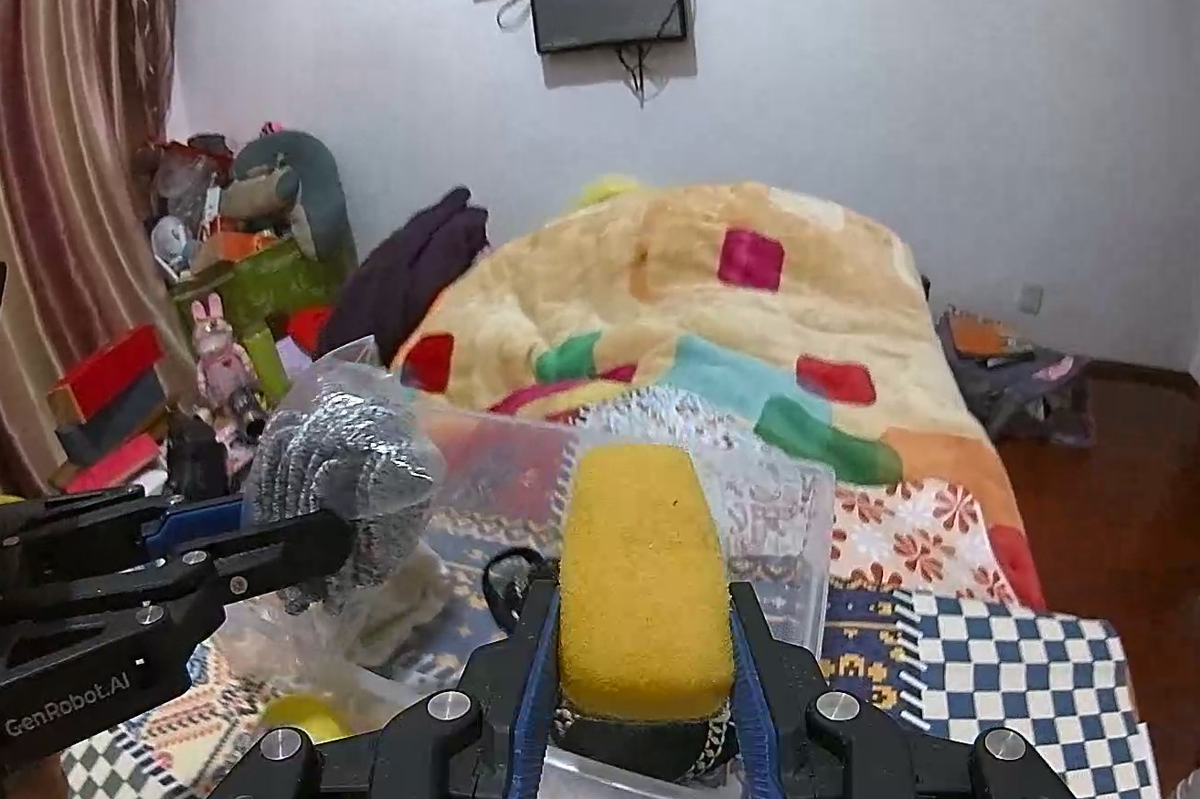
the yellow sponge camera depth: 11 cm
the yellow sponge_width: 3 cm
